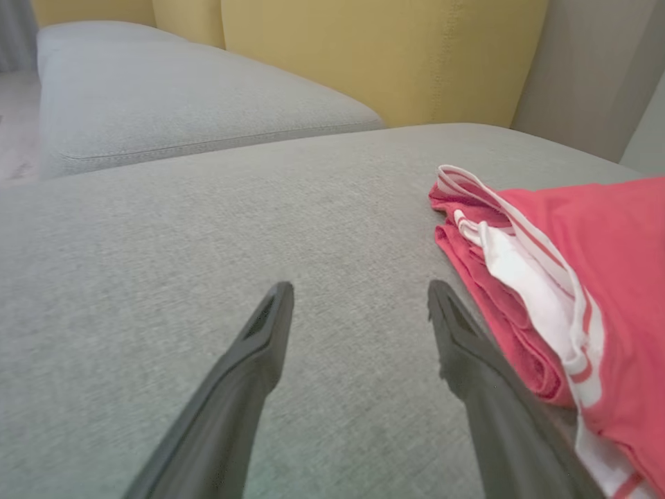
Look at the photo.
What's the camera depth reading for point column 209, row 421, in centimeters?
6 centimetres.
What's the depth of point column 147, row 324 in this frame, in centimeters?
15 centimetres.
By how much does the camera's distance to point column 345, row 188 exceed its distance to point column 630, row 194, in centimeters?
7 centimetres.
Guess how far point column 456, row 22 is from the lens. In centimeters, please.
57 centimetres.
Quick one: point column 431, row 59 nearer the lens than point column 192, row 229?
No.
